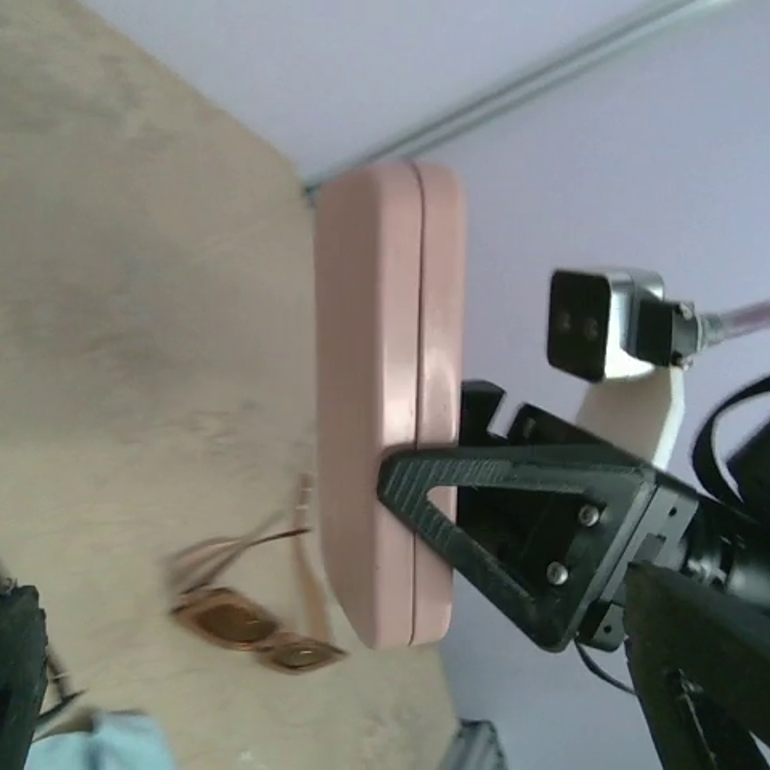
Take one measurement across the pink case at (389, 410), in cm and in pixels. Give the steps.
True size ≈ 15.3 cm
Opposite edges: (389, 164), (389, 645)
Size in pixels = 645 - 164 = 481 px
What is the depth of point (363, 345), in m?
0.193
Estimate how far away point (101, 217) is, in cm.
42.9
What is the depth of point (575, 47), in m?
0.725
